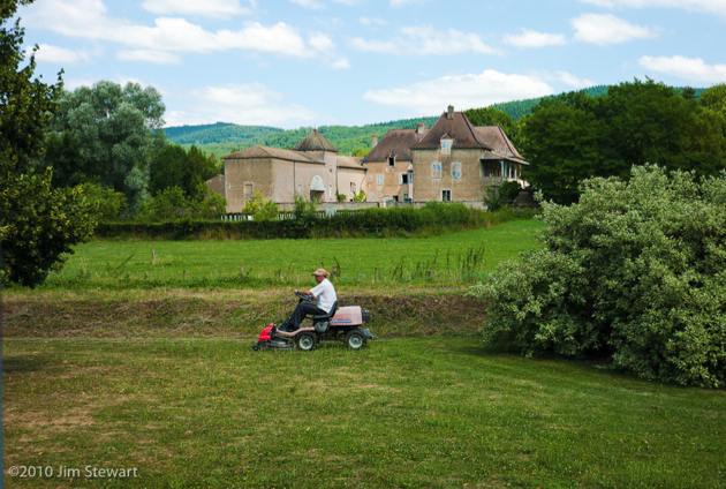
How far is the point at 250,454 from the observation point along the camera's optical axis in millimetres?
7332

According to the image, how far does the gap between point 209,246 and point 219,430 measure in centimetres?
3479

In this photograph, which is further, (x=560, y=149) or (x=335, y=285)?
(x=560, y=149)

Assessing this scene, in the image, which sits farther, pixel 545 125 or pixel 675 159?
pixel 545 125

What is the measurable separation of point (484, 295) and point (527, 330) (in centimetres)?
117

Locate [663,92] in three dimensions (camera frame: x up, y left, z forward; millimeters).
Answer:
(14255, -28239, 61094)

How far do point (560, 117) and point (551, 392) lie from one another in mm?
62036

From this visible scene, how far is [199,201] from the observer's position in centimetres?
5803

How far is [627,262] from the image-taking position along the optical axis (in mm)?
12703

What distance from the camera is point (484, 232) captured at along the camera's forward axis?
163 feet

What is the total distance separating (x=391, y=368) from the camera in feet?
40.1

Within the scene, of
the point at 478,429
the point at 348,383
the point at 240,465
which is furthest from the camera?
the point at 348,383

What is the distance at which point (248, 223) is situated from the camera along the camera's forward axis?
47531mm

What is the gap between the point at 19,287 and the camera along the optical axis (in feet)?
69.3

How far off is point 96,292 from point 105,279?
192cm

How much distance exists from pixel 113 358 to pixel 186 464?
24.1ft

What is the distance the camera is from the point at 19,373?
12.1 m

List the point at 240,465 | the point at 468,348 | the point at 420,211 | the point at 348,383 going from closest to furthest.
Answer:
the point at 240,465 < the point at 348,383 < the point at 468,348 < the point at 420,211

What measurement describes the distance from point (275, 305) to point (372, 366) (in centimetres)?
667

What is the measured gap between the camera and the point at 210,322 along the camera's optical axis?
1806cm

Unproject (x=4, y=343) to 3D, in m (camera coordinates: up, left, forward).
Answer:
(-2.51, 9.14, 16.53)

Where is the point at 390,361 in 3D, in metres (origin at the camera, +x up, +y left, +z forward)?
(-2.32, -0.54, 12.89)

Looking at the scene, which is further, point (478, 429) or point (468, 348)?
point (468, 348)
